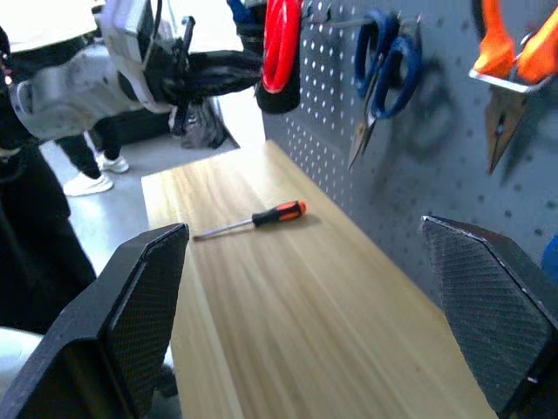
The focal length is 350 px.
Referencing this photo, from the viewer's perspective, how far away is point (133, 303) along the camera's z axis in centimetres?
6.6

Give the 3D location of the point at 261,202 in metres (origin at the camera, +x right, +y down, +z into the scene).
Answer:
(-0.023, -0.010, 0.587)

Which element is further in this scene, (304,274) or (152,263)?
(304,274)

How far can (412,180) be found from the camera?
354 mm

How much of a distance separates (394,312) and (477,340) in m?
0.329

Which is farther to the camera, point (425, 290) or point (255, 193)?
point (255, 193)

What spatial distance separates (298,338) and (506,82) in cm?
29.8

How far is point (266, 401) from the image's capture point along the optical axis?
322mm

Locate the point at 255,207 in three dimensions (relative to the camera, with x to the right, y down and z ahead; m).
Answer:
(-0.033, -0.003, 0.579)

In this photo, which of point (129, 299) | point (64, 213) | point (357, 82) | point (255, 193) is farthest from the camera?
point (64, 213)

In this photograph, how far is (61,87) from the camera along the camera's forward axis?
0.351m

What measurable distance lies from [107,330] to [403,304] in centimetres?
38.5

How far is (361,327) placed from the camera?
14.70 inches

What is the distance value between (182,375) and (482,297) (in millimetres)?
353

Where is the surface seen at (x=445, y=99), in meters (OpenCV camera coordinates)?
(0.137, -0.088, 0.274)

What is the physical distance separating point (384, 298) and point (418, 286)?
4.4cm

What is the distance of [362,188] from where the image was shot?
18.26 inches

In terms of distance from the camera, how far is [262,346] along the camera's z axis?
1.216 ft

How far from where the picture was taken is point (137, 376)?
6.7cm

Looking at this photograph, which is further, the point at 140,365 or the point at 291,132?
the point at 291,132

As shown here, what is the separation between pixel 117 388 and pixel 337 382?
1.016ft

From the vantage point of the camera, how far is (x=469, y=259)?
0.080 metres

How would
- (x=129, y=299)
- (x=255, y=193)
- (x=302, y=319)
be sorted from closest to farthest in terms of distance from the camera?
(x=129, y=299), (x=302, y=319), (x=255, y=193)
